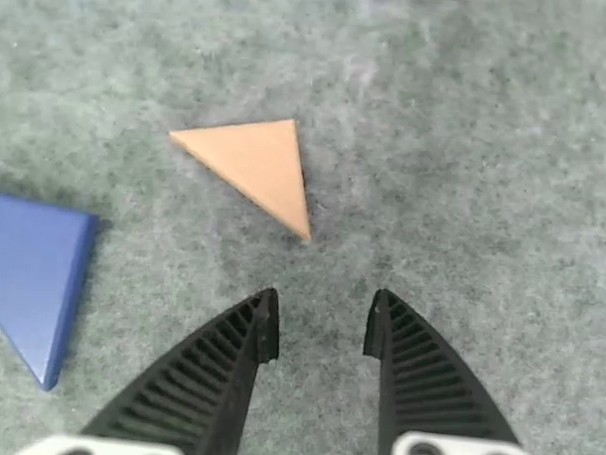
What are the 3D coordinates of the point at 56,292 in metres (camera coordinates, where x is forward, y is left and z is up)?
(0.119, 0.064, -0.017)

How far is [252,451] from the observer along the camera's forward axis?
5.18 inches

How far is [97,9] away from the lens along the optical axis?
0.130 metres

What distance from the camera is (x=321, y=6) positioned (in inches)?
5.38

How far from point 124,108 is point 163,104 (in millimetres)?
11

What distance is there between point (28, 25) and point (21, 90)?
0.060ft

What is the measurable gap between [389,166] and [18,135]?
10.6 centimetres

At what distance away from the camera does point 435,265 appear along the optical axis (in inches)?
5.49

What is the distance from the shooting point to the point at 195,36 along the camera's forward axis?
133 millimetres

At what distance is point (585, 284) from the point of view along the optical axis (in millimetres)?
145

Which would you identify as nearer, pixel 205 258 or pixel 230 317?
pixel 230 317

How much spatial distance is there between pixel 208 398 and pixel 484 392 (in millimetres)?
54

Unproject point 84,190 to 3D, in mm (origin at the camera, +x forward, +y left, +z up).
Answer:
(129, 61, 10)

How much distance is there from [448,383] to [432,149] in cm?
7.4

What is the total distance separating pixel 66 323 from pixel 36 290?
0.038 feet

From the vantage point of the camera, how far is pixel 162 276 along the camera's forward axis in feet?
0.428

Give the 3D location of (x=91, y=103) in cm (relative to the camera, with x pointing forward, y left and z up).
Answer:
(13.0, 6.0, 3.5)

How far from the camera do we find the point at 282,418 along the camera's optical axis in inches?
5.24

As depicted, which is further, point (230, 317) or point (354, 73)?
point (354, 73)

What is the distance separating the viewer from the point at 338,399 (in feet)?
0.444

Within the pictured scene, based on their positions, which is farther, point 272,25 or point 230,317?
point 272,25
